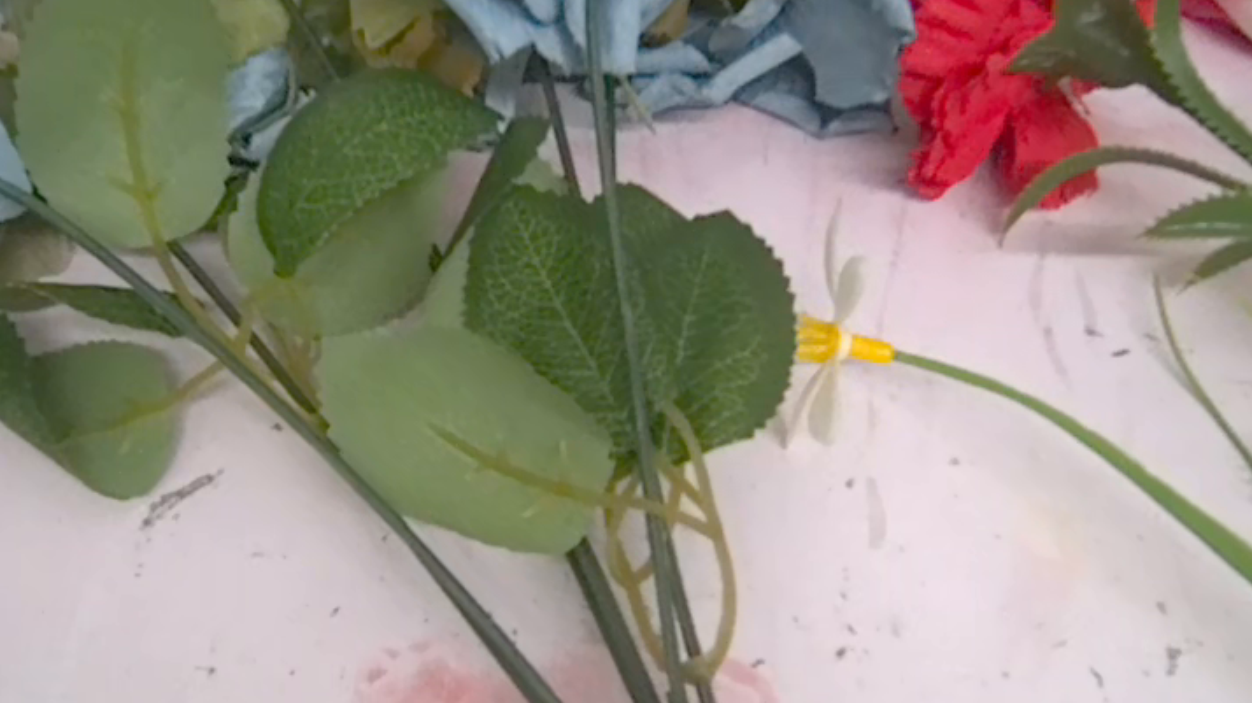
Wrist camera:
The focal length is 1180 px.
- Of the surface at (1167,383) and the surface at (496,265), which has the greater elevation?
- the surface at (496,265)
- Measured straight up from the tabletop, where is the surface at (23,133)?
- 1.4 in
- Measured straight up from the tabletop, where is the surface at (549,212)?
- 1.2 in
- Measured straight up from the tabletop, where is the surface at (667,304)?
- 1.1 in
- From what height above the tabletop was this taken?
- 6.3 in
